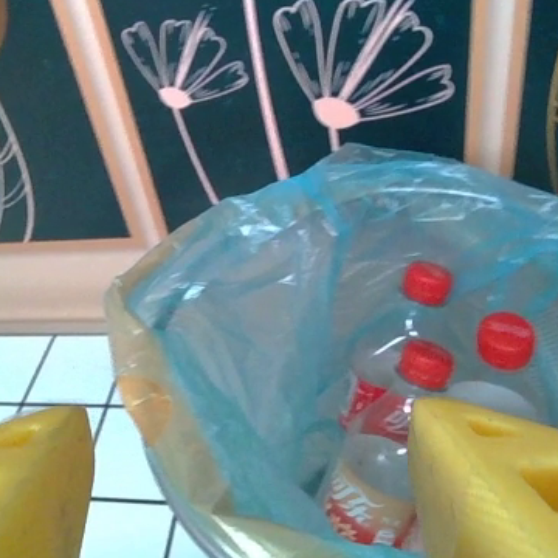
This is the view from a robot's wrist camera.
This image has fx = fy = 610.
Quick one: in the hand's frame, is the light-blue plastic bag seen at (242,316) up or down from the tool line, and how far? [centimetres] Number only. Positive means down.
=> 14.3
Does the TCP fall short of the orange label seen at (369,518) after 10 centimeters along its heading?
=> yes
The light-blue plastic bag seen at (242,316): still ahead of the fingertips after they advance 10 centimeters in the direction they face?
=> yes
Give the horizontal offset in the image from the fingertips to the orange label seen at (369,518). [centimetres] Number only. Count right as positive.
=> 7.7
